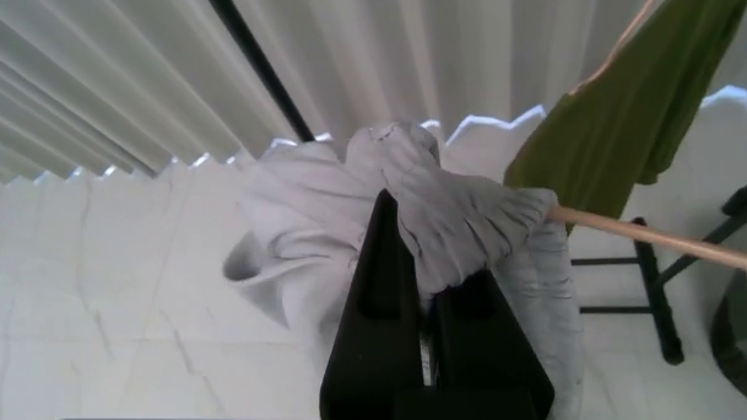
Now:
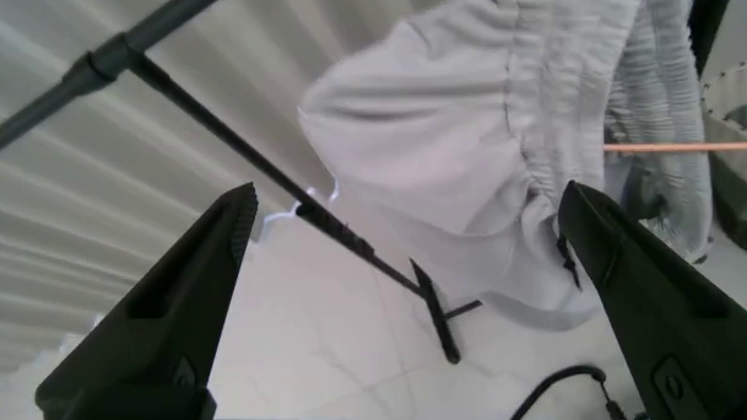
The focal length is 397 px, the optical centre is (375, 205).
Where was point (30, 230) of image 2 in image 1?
[33, 61]
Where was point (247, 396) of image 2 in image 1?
[192, 304]
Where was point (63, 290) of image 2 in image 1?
[51, 132]
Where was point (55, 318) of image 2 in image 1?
[36, 156]
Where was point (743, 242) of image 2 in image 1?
[724, 365]
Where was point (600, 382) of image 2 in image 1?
out of view
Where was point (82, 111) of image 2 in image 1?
out of view
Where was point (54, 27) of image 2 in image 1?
out of view
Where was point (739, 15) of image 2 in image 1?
out of view
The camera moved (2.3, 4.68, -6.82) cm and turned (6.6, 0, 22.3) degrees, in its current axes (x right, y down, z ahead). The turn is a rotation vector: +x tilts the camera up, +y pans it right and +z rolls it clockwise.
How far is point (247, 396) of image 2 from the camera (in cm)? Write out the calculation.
In image 1: (192, 304)
Lens distortion: small
Corrected for the turn = (192, 304) rotated by (-6.6, 0, -22.3) degrees = (246, 419)
Shift in y = 419 - 396 = 23 px
Pixels from centre = 419 - 205 = 214 px
Depth = (focal length * move down - pixels from centre * move ahead) / shift = (397 * 4.68 - 214 * (-6.82)) / 23 = (1857.96 - (-1459.48)) / 23 = 3317.44 / 23 = 144.2 cm
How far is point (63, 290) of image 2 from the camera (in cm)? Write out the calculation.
In image 1: (51, 132)
Lens distortion: small
Corrected for the turn = (51, 132) rotated by (-6.6, 0, -22.3) degrees = (55, 305)
Shift in y = 305 - 290 = 15 px
Pixels from centre = 305 - 205 = 100 px
Depth = (focal length * move down - pixels from centre * move ahead) / shift = (397 * 4.68 - 100 * (-6.82)) / 15 = (1857.96 - (-682)) / 15 = 2539.96 / 15 = 169.3 cm
